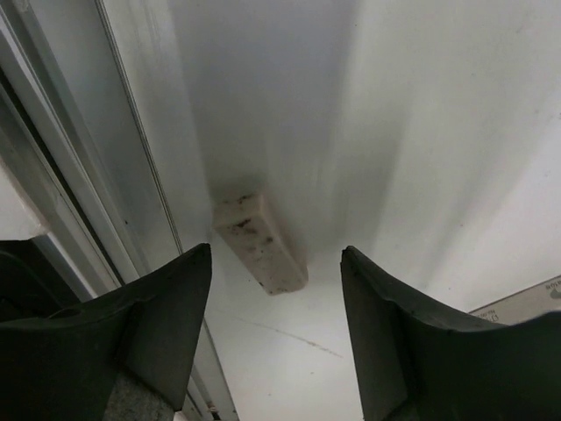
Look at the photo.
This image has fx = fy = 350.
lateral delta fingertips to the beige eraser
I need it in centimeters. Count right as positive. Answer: -0.5
